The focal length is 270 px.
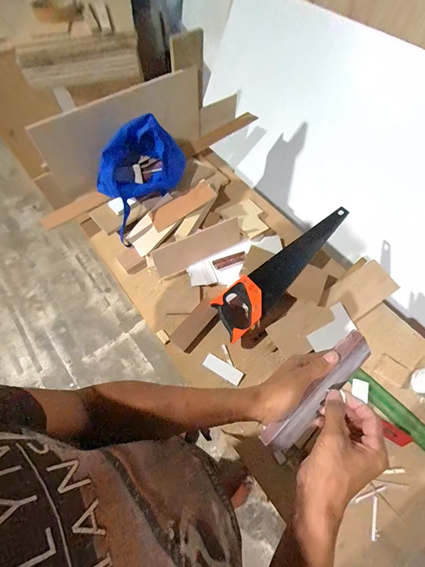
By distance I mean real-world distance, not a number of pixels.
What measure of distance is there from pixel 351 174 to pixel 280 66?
0.476 m

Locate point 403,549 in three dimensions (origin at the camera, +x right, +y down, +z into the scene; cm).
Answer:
(35.5, 49.2, 51.0)

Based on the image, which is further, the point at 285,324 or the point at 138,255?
the point at 138,255

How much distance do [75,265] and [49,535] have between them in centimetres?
166.3

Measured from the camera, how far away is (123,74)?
3.273 feet

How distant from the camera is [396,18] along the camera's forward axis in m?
0.782

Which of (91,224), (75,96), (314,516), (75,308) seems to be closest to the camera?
(314,516)

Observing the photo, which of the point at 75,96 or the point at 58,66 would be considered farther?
the point at 75,96

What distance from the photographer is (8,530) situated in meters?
0.157

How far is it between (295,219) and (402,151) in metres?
0.419

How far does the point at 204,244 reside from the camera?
0.737 m

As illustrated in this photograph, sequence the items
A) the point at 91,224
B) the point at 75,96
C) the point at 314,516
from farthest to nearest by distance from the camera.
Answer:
the point at 75,96 > the point at 91,224 > the point at 314,516

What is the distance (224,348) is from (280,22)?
1117mm

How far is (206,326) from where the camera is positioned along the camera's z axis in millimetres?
677

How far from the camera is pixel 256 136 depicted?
45.69 inches

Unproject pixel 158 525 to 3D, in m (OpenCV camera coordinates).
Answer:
(-0.050, 0.227, 0.257)

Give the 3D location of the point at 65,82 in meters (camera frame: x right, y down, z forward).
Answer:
(-0.515, -0.703, 0.961)

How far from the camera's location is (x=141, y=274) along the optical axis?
746 mm

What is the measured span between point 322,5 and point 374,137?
0.442m

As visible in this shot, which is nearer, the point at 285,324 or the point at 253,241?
the point at 285,324

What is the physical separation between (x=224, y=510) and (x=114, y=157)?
735 millimetres

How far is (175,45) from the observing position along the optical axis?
0.651 meters

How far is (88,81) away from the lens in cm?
94.2
